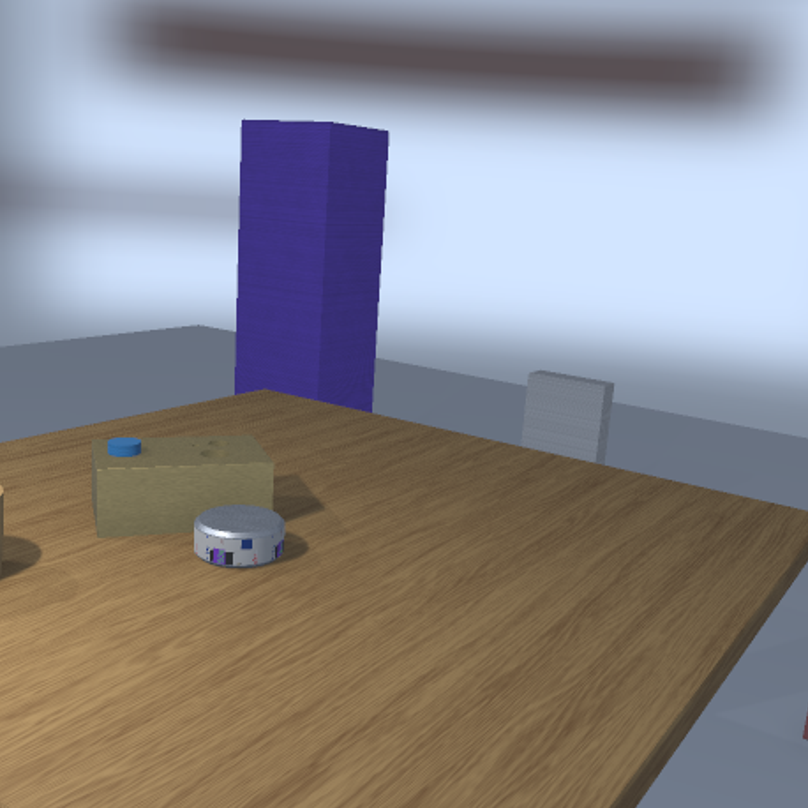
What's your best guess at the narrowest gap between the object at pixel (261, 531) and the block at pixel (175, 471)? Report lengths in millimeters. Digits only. 19
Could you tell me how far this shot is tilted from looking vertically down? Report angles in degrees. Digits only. 77
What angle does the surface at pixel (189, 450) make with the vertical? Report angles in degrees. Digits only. 90
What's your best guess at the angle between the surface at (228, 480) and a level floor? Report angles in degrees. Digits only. 90
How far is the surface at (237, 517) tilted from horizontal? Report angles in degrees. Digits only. 0
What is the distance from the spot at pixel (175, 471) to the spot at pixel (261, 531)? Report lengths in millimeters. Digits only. 122
